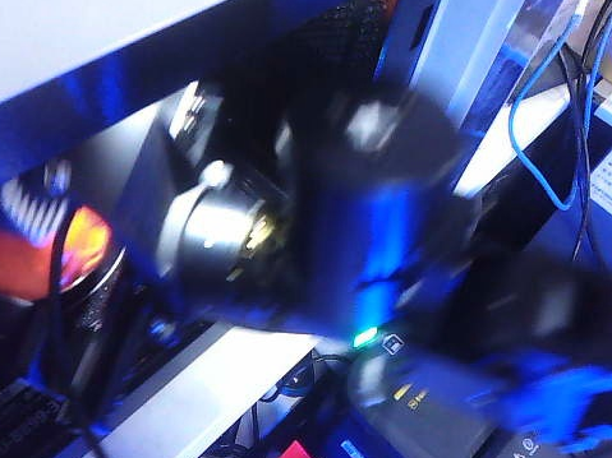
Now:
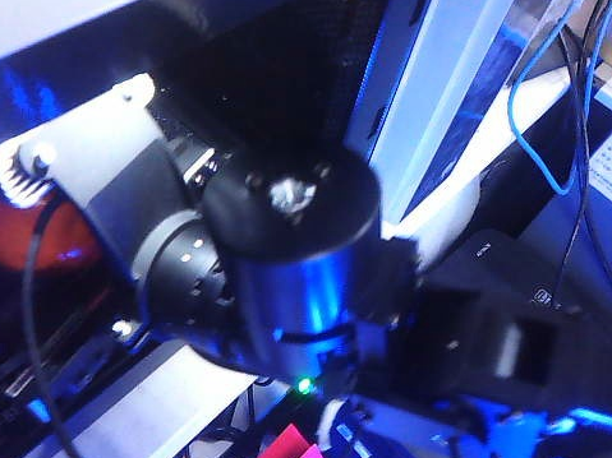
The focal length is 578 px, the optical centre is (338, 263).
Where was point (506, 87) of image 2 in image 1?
[507, 105]
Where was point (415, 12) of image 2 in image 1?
[416, 37]
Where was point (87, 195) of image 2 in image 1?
moved
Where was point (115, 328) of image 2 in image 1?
moved
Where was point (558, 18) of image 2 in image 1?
[558, 37]
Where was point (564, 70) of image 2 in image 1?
[563, 88]
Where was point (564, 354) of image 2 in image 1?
moved
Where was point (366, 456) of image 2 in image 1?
out of view
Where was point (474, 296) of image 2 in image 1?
moved
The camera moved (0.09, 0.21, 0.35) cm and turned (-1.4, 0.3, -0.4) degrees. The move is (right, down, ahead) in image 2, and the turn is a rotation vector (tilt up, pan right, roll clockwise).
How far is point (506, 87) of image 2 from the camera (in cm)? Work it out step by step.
Match in image 1: (507, 105)
Lens distortion: small
Corrected for the turn = (507, 105) rotated by (1.4, -0.3, 0.4) degrees = (506, 91)
Parallax in y = 91 - 87 = 4 px, too small to triangulate
Depth ≈ 52.6 cm
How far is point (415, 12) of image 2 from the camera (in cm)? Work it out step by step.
Match in image 1: (416, 37)
Lens distortion: small
Corrected for the turn = (416, 37) rotated by (1.4, -0.3, 0.4) degrees = (415, 21)
Parallax in y = 21 - 12 = 9 px, too small to triangulate
Depth ≈ 27.9 cm
